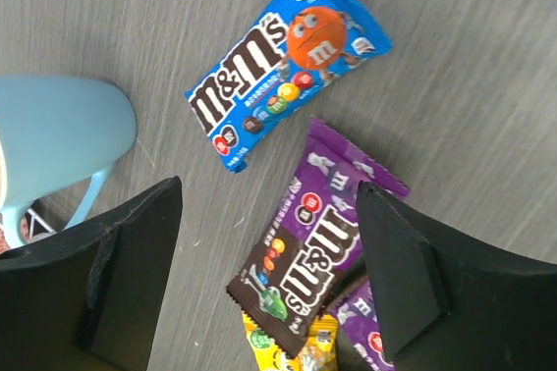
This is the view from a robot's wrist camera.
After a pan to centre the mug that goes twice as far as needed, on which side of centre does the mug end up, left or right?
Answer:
right
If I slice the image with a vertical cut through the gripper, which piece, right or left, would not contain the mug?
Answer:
right
